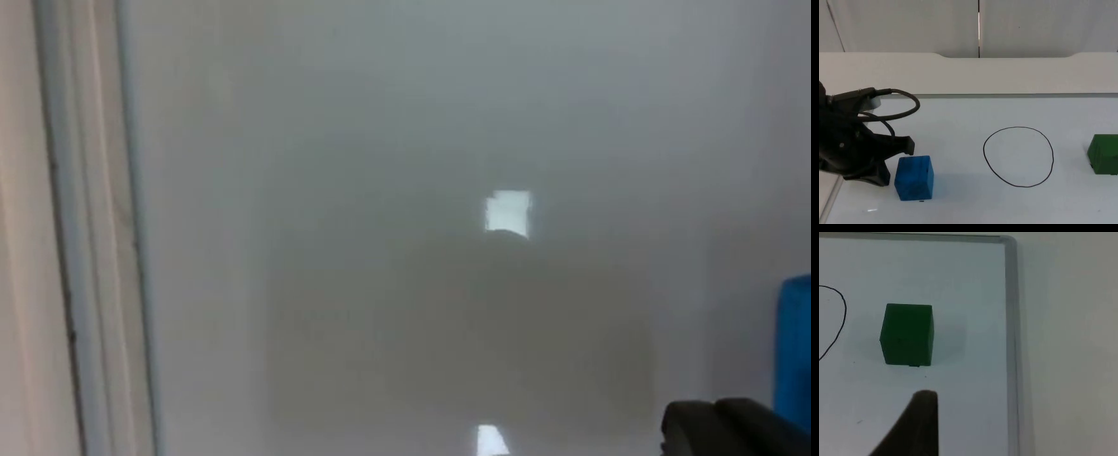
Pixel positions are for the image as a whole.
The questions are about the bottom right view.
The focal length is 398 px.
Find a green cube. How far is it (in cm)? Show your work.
Position in the image: (907, 334)
Edge pixels: (905, 365), (908, 304)
Apparent size = sqrt((908 - 905)^2 + (365 - 304)^2) = 61 px
Real size ≈ 6.6 cm
Distance from the camera = focal length * real size / apparent size = 398 * 6.6 / 61 = 43.1 cm
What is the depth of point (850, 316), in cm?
48.9
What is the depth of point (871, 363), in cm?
44.4
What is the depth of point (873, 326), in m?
0.477
